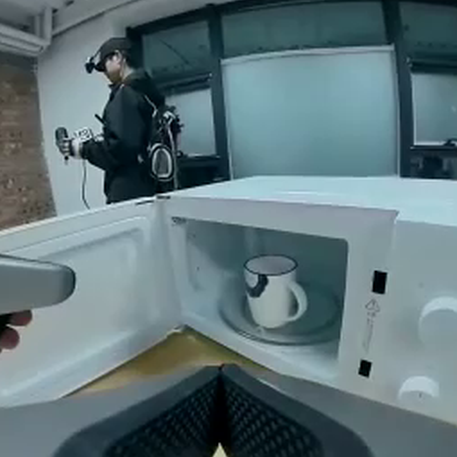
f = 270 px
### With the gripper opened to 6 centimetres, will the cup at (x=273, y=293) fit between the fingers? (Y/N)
N

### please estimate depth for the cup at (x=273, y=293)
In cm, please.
36.1 centimetres

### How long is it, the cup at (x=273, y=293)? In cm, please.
10.6 centimetres

